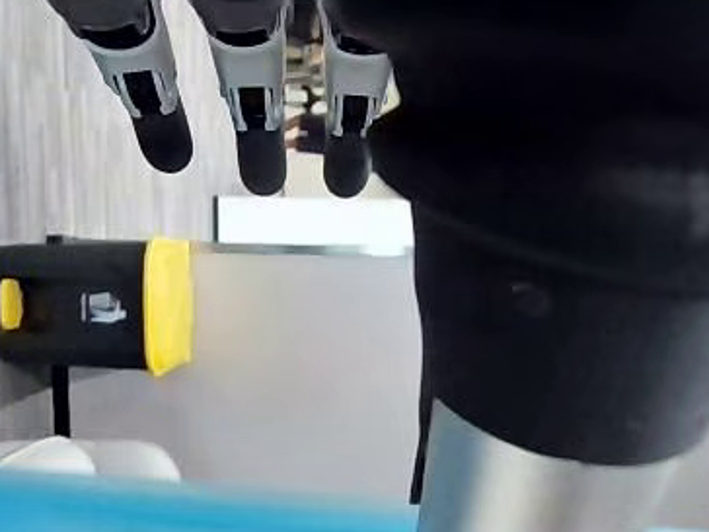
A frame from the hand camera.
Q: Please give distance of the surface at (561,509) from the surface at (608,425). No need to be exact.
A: Estimated: 2 centimetres.
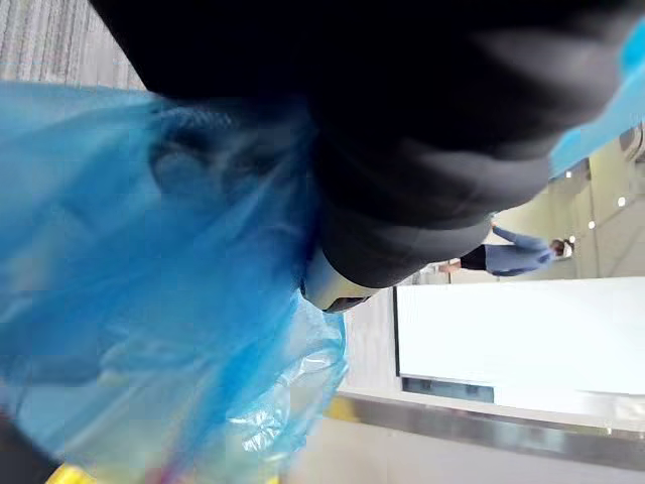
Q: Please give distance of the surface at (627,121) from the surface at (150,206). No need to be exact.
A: Estimated: 12 centimetres.
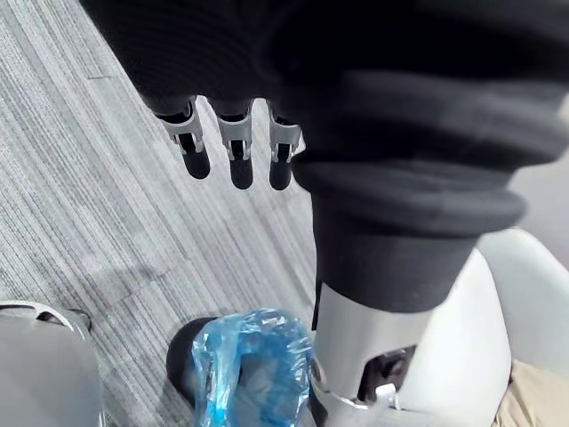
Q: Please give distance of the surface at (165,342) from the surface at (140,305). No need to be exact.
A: Estimated: 9 centimetres.
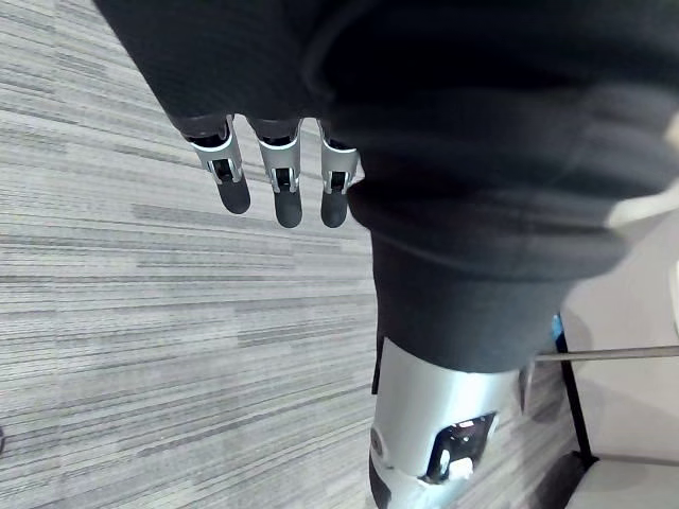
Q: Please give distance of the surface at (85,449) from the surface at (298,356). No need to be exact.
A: Estimated: 35 centimetres.
